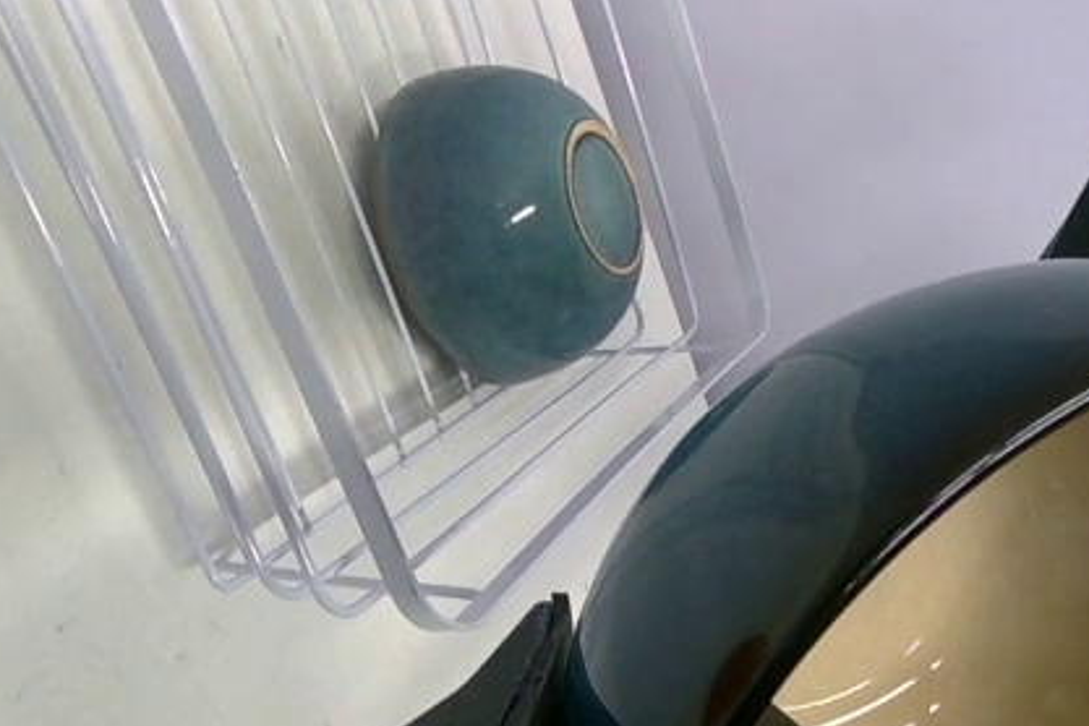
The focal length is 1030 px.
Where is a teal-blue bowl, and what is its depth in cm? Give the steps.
Position in the image: (507, 223)
Edges: (459, 68), (558, 366)
Apparent span = √((558 − 459)² + (366 − 68)²) = 314 px
Physical span ≈ 12.9 cm
Distance = focal length × physical span / apparent span = 1030 × 12.9 / 314 = 42.3 cm
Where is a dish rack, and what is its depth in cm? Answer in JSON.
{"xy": [225, 325], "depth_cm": 36.3}
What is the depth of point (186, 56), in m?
0.227
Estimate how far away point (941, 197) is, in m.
0.646
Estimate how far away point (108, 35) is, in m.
0.335
